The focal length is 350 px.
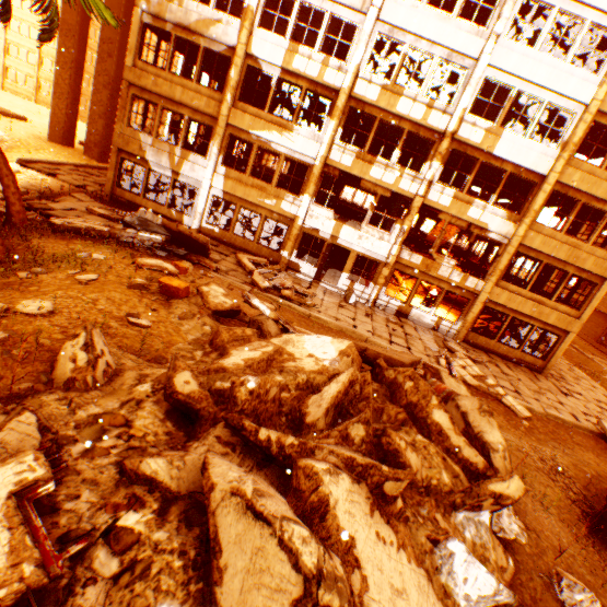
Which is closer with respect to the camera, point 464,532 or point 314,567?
point 314,567

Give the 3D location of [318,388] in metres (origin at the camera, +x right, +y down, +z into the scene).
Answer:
(0.29, 1.55, 6.31)

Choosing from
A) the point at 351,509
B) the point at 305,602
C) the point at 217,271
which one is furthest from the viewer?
the point at 217,271

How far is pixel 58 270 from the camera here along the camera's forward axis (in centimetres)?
897

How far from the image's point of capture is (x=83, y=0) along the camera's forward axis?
9.01m

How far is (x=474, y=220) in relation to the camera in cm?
1642

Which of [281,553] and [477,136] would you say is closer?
[281,553]

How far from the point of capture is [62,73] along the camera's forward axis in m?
25.6

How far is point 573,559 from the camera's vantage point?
6.57 m

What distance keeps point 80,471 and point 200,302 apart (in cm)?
613

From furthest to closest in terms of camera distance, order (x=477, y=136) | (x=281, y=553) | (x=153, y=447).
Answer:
1. (x=477, y=136)
2. (x=153, y=447)
3. (x=281, y=553)

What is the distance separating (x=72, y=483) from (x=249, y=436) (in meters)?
1.78

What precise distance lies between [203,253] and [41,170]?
11.9 metres

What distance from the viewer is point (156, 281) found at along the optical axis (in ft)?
32.9

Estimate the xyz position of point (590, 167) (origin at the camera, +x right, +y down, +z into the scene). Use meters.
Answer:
(12.73, -6.01, 15.17)

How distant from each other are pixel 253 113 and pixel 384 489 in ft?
56.3

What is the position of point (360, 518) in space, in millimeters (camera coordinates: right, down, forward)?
(593, 2230, 3575)

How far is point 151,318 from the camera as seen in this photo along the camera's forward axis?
25.7ft

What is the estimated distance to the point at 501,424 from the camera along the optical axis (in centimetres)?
1123

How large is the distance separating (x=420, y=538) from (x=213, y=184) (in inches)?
678

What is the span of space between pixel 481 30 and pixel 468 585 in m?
18.7

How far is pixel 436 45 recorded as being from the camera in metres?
14.8
